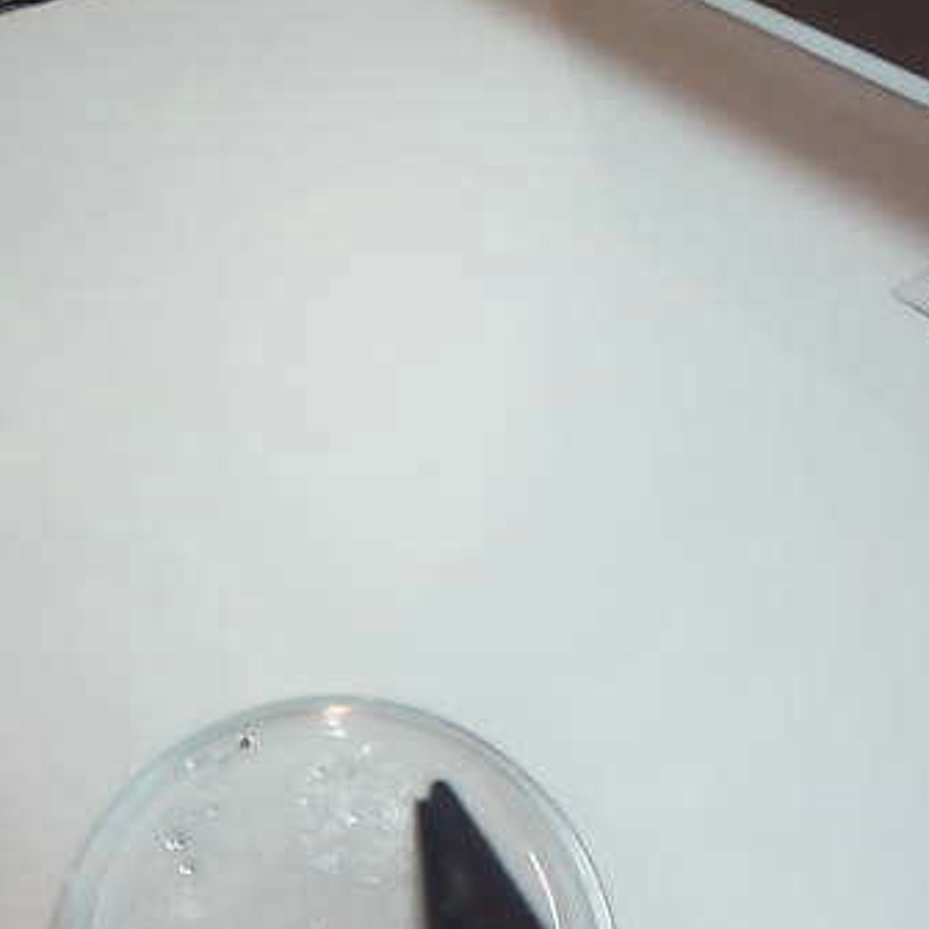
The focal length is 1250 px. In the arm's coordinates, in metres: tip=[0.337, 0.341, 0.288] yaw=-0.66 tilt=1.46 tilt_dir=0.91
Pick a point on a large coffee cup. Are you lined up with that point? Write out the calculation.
Large coffee cup: at (338, 858)
Where the gripper would land if it went straight down: below the image
Offset right in the image ~ 0.015 m
Offset up in the image ~ 0.064 m
Image right, in the arm's axes = (cos(yaw), sin(yaw)) = (cos(-0.66), sin(-0.66)) = (0.790, -0.613)
Image up, in the arm's axes = (-sin(yaw), cos(yaw)) = (0.613, 0.790)
Move = offset right * image right + offset up * image up = 0.015 * (0.790, -0.613) + 0.064 * (0.613, 0.790) = (0.051, 0.041) m
Goal = tip + move = (0.337, 0.341) + (0.051, 0.041) = (0.388, 0.382) m
Length of the move = sqrt(0.051**2 + 0.041**2) = 0.065 m
Lined up (within 0.02 m)? 0.065 >= 0.02, so no
